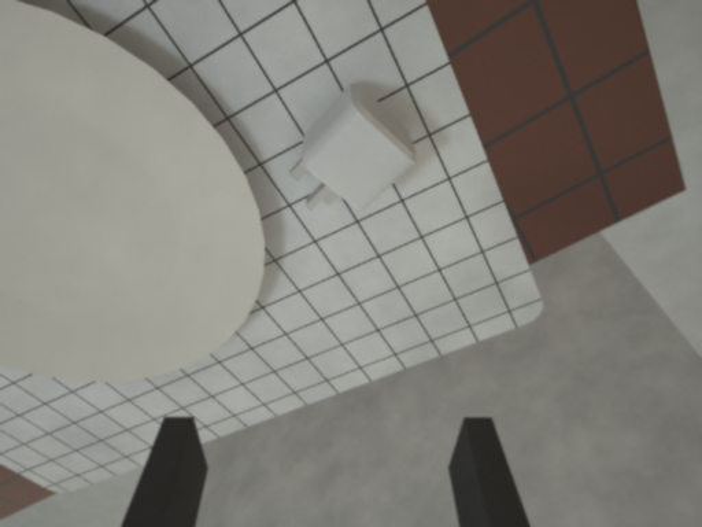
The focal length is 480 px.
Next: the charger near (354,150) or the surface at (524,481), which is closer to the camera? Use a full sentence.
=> Of the charger near (354,150) and the surface at (524,481), the lower depth value goes to the charger near (354,150).
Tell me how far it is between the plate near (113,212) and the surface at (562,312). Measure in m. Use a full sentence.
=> The straight-line distance between the plate near (113,212) and the surface at (562,312) is 0.58 meters.
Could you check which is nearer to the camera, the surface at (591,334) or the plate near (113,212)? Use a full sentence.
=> For the surface at (591,334) versus the plate near (113,212), closer to the camera is the plate near (113,212).
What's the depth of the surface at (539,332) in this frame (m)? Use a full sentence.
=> Relative to the camera, the surface at (539,332) sits at a depth of 0.66 meters.
